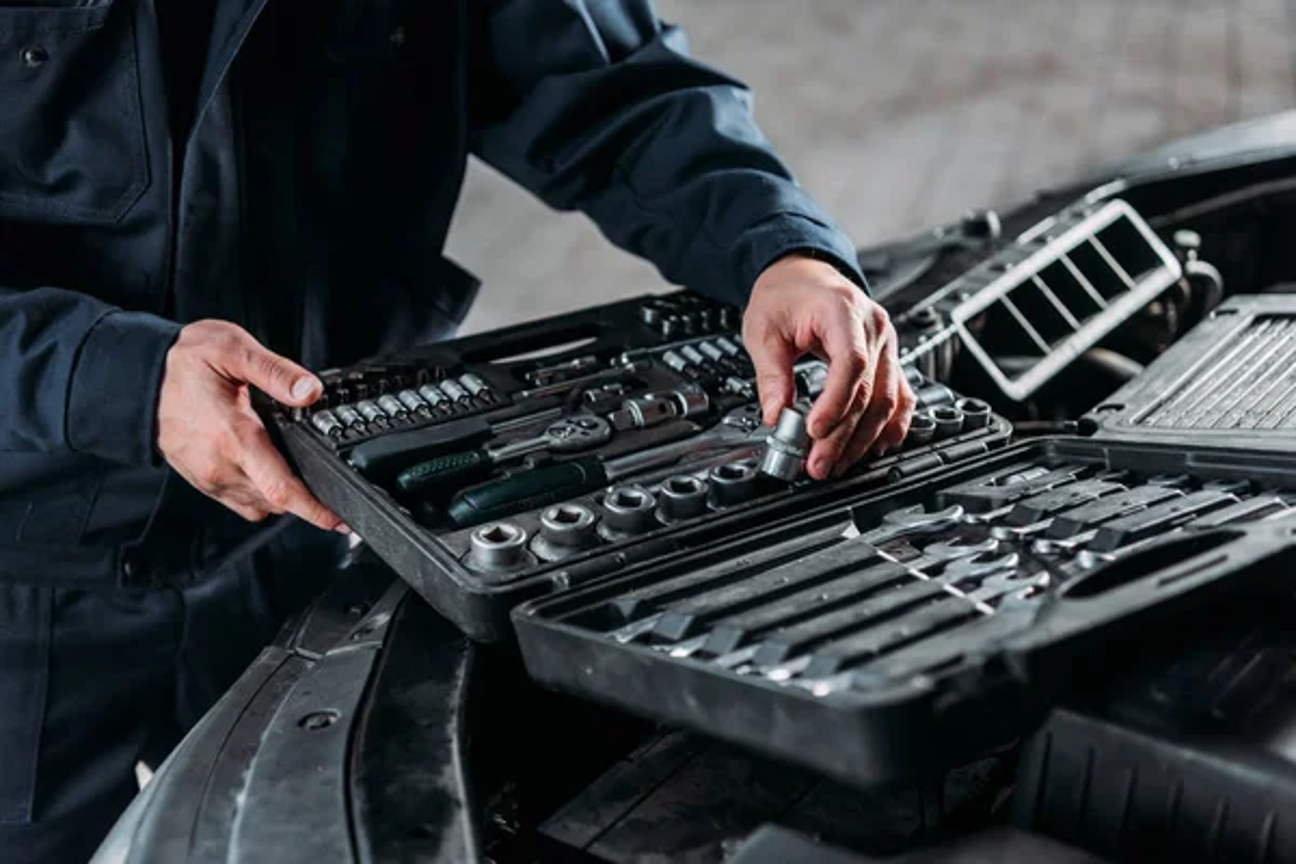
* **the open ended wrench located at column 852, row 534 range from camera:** 42.6 inches.
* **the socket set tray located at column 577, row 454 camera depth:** 45.8 inches.
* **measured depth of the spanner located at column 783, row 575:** 39.9 inches.
